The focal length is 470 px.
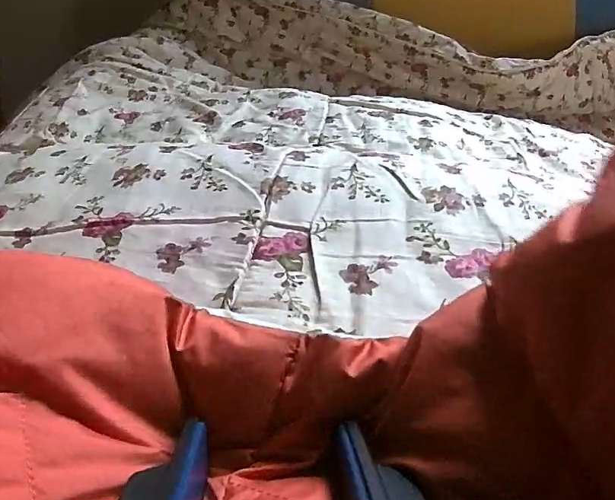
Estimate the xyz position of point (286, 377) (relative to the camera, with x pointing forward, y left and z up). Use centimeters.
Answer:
(11.5, 0.5, -3.2)

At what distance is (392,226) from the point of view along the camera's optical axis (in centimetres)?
24.4

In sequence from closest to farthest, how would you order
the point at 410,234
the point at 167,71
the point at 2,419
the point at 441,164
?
the point at 2,419, the point at 410,234, the point at 441,164, the point at 167,71

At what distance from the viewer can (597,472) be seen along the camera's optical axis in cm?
6.2

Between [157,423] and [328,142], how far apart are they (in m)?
0.365

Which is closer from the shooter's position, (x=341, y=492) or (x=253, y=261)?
(x=341, y=492)

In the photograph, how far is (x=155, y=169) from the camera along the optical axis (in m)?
0.291

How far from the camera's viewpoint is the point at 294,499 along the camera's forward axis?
0.096m

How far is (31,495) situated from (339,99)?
0.524 metres

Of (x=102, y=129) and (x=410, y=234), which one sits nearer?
(x=410, y=234)

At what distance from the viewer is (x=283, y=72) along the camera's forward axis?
0.815 metres

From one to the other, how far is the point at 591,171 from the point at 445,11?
45.2cm

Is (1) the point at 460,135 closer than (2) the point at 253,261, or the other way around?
(2) the point at 253,261

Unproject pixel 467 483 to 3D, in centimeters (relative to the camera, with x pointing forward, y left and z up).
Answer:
(8.5, -3.5, -4.7)

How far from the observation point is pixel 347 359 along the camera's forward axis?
11.3cm

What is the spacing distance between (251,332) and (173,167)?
7.94 inches

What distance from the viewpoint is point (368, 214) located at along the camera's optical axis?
251 millimetres

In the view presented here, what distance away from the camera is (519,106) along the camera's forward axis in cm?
71.4

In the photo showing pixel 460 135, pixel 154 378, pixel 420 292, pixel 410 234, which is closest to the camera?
pixel 154 378

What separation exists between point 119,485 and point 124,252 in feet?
0.545

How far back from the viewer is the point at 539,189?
0.275m

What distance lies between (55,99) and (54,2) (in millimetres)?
994

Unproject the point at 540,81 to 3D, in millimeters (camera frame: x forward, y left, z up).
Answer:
(680, -388, 292)
